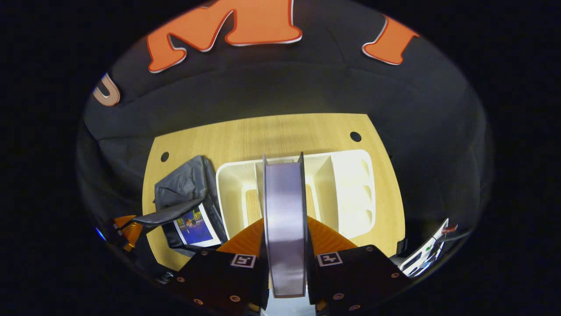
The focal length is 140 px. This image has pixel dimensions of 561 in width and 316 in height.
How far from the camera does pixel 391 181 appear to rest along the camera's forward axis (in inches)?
17.55

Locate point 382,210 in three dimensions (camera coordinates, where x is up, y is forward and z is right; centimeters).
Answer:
(-20.7, 40.2, 38.2)

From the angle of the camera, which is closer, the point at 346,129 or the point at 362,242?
the point at 362,242

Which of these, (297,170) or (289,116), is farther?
(289,116)

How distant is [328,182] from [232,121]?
0.492m

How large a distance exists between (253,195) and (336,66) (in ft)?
1.711

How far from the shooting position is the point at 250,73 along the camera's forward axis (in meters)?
0.321

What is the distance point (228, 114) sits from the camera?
514 mm

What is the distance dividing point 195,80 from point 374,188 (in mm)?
576

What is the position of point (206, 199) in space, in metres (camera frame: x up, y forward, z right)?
(-0.137, 0.397, -0.242)

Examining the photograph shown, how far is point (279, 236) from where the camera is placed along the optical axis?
0.105 metres

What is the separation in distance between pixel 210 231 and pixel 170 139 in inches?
22.29

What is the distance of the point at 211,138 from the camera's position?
56.0 centimetres

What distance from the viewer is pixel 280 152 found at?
51.8 centimetres

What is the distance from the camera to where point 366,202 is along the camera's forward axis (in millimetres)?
279

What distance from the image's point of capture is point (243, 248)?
0.280 feet

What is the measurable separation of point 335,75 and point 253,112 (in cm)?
35.0

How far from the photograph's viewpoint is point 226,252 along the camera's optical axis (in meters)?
0.071

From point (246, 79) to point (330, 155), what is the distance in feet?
1.099

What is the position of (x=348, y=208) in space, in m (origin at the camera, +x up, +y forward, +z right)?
(-0.119, 0.277, 0.152)

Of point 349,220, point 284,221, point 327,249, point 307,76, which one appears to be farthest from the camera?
point 307,76

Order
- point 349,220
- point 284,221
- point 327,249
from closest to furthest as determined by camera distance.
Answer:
point 327,249 < point 284,221 < point 349,220

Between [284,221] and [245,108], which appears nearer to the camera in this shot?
[284,221]
